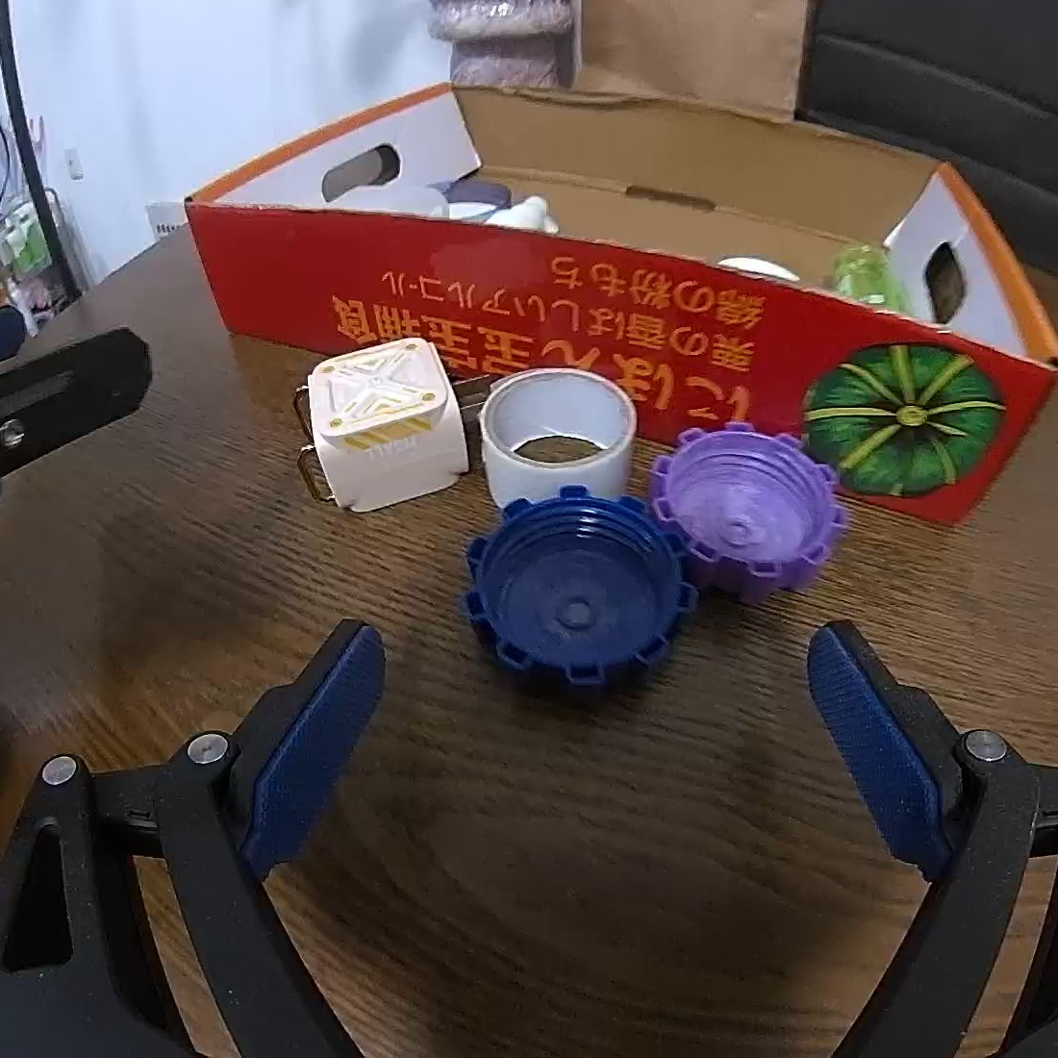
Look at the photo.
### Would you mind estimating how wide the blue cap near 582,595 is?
5.1 cm

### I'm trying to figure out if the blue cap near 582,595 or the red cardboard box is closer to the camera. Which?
The blue cap

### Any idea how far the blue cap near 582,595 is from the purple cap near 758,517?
5.1 cm

